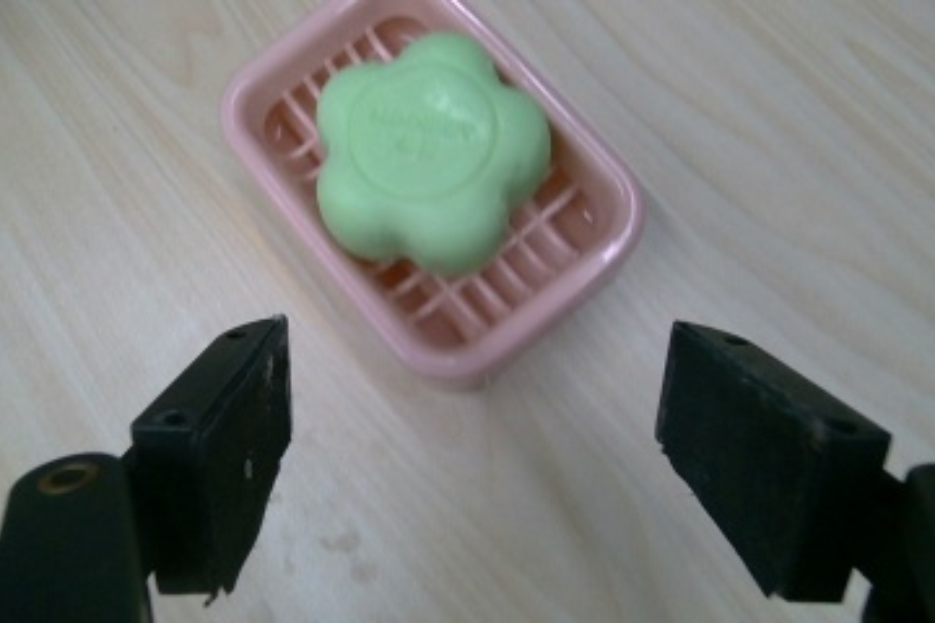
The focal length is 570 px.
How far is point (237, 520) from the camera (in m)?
0.075
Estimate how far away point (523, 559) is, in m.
0.174
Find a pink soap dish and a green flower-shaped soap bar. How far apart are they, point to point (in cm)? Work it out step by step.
Pink soap dish: pixel (455, 325), depth ≈ 17.5 cm
Green flower-shaped soap bar: pixel (435, 136), depth ≈ 14.3 cm
Gap in the image plane ≈ 4.9 cm
Depth gap = 17.5 - 14.3 = 3.2 cm
Distance = √(gap in the image plane² + depth gap²) = √(4.9² + 3.2²) = 5.9 cm
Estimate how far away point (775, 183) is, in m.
0.185
